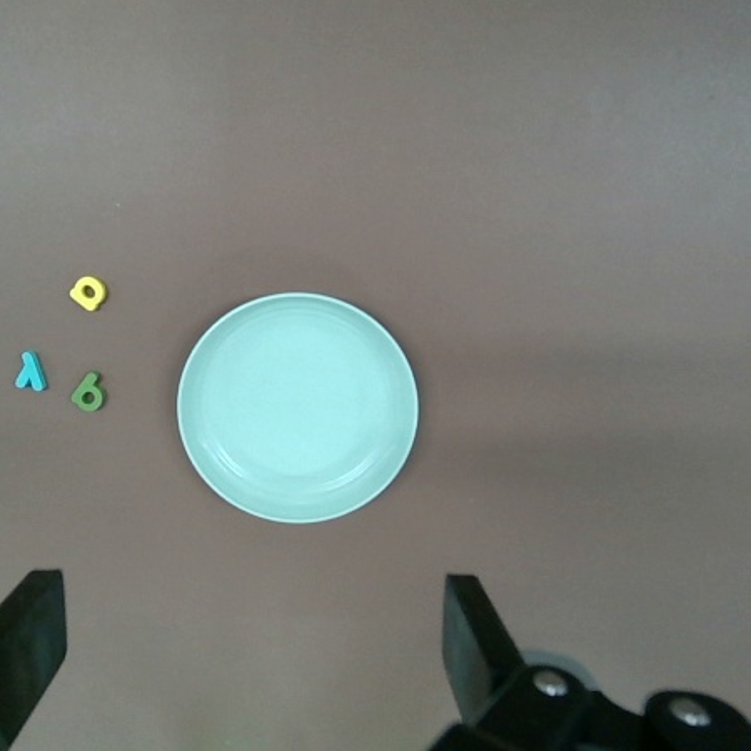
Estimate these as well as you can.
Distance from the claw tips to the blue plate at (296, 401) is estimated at 0.389m.
